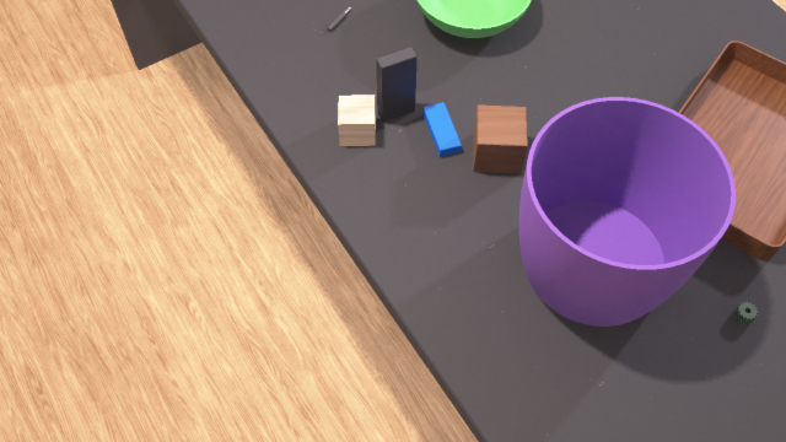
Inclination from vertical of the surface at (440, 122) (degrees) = 90
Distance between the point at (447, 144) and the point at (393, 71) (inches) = 4
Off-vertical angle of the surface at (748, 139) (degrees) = 90
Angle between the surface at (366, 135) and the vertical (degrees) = 0
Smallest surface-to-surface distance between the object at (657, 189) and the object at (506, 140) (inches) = 2
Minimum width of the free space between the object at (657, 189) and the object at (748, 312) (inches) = 3
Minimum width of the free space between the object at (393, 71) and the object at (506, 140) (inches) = 3
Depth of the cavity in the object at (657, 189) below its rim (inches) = 7
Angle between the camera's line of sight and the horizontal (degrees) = 59
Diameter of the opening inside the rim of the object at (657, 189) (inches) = 8
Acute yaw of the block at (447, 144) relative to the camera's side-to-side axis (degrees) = 74
